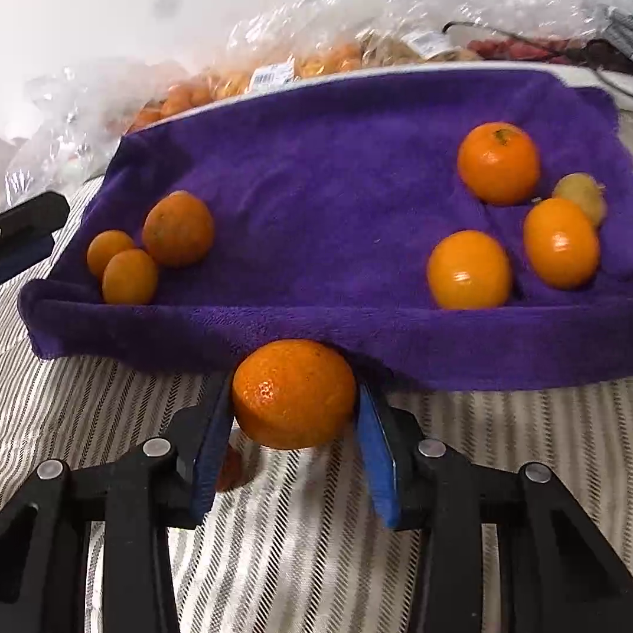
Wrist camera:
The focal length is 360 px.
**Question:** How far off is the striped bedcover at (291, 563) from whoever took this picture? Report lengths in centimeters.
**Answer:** 9.8 cm.

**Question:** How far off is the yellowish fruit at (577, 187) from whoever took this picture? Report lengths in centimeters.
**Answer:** 11.9 cm.

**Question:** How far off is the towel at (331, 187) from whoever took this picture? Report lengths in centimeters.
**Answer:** 20.9 cm.

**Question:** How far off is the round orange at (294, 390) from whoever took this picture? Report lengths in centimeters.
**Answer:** 10.0 cm.

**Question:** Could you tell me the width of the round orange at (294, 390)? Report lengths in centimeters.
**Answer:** 3.7 cm.

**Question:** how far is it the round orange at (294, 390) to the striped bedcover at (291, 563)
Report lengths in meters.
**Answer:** 0.065 m.

